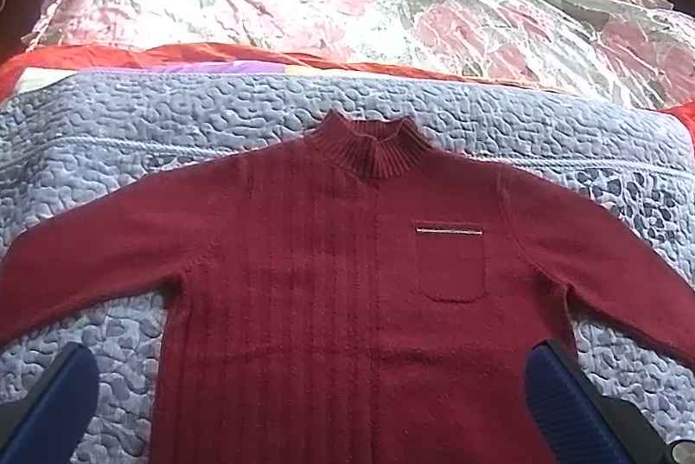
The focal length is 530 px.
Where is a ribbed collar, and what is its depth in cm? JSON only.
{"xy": [371, 148], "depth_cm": 70.6}
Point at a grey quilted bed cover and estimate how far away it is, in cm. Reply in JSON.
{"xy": [54, 148], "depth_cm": 69.2}
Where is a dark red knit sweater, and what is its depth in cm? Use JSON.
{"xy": [347, 457], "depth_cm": 49.3}
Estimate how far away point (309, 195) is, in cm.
67.7
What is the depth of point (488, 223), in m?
0.663
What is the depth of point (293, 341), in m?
0.563
